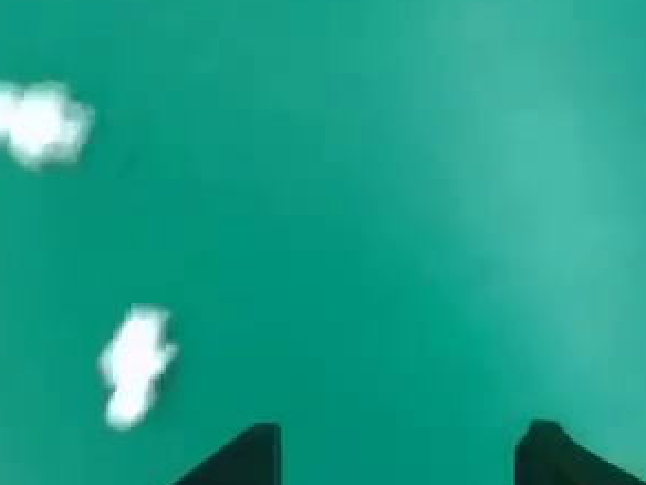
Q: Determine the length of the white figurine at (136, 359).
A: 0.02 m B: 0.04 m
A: B
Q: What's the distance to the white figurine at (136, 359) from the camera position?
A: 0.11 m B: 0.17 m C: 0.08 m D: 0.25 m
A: D
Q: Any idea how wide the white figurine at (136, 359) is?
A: 0.02 m.
